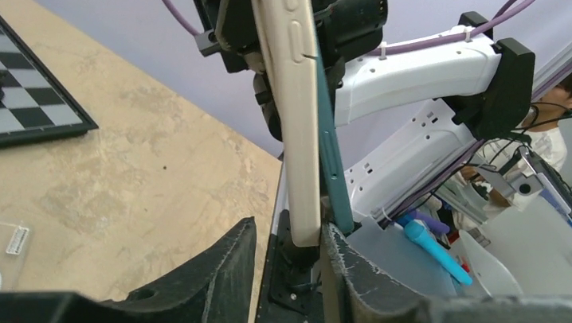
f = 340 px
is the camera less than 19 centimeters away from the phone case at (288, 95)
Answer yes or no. yes
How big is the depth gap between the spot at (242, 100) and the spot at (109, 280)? roughly 36.1 centimeters
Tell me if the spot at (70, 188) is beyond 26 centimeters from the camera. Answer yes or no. yes
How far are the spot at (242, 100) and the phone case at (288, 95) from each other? roughly 64.1 centimeters
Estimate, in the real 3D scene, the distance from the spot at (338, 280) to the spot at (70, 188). roughly 44.2 centimeters
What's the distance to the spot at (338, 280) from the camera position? roughly 8.8 centimeters
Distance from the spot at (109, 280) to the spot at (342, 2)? roughly 36.6 centimeters
